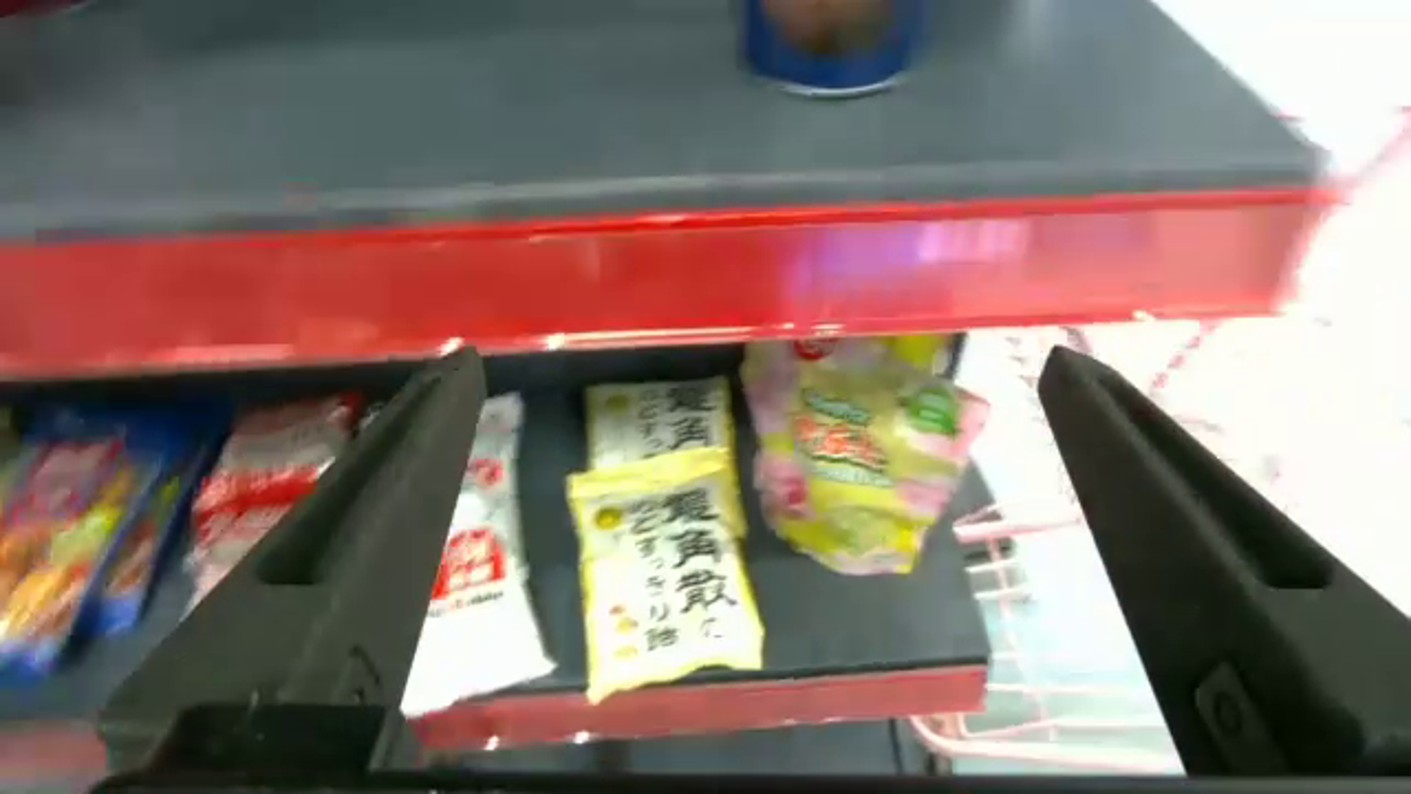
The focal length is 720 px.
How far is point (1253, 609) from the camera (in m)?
0.07
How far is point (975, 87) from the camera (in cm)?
25.0
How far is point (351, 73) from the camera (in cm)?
27.8
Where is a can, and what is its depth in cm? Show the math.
Location: (830, 47)
Edge pixels: (744, 48), (916, 48)
Size in the image = 916 − 744 = 172 px
Physical size ≈ 5.9 cm
Depth = focal length × physical size ÷ size in the image = 720 × 5.9 ÷ 172 = 24.7 cm
